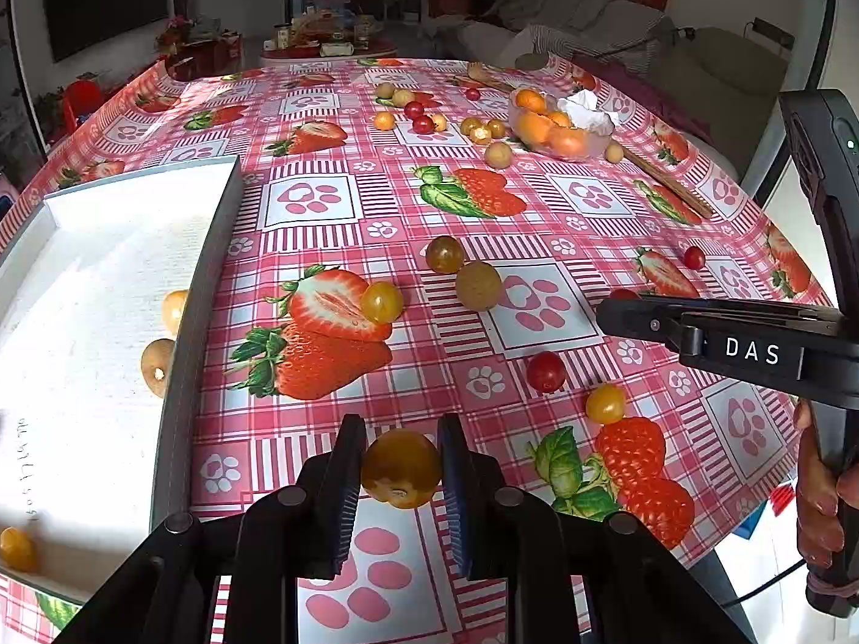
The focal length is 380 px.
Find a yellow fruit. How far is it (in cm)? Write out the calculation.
Position in the image: (477, 281)
Endpoints: (479, 261), (479, 311)
Span in the image = 311 - 261 = 50 px
Physical span ≈ 2.7 cm
Depth = focal length * physical span / span in the image = 380 * 2.7 / 50 = 20.5 cm
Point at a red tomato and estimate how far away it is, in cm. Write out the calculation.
Position in the image: (545, 372)
Endpoints: (546, 351), (546, 393)
Span in the image = 393 - 351 = 42 px
Physical span ≈ 2.0 cm
Depth = focal length * physical span / span in the image = 380 * 2.0 / 42 = 18.1 cm
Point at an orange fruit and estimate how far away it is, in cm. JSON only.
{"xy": [402, 465], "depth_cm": 10.3}
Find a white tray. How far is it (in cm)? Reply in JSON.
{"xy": [128, 256], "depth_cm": 21.2}
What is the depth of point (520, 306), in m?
0.211
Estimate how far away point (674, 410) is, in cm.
17.1
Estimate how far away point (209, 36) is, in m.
2.416
